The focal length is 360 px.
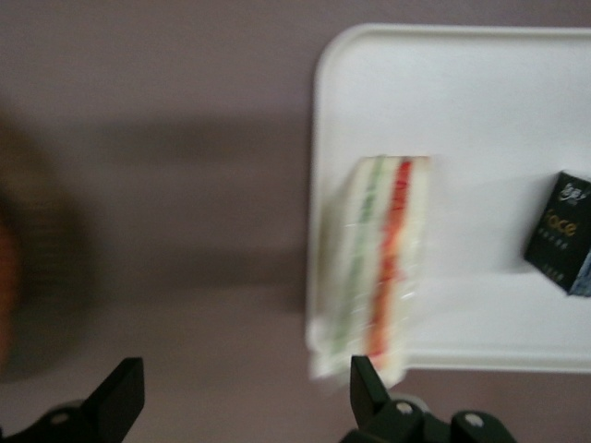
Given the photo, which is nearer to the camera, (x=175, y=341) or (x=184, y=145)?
(x=184, y=145)

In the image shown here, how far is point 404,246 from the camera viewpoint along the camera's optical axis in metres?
0.195

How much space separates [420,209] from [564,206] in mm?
131

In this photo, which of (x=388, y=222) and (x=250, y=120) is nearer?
(x=388, y=222)

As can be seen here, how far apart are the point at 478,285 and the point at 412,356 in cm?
8.7

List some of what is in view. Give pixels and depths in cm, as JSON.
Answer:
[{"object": "small black box", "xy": [559, 230], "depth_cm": 25.0}, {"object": "sandwich", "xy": [378, 262], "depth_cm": 19.9}]

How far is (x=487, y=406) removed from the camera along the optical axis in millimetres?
345

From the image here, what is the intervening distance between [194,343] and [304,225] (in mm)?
154

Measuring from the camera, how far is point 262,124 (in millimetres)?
252

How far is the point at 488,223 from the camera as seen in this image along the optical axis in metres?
0.274

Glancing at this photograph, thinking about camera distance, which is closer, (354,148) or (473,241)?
(354,148)

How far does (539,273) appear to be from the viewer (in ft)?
0.950

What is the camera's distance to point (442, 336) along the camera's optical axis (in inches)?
12.37

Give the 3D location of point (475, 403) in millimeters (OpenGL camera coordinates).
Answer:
(171, -172, -344)

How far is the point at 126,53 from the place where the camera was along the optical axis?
0.238 m

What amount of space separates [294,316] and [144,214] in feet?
0.490

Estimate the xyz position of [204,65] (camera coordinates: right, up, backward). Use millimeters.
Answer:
(-63, 108, -239)

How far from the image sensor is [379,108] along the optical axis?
245mm
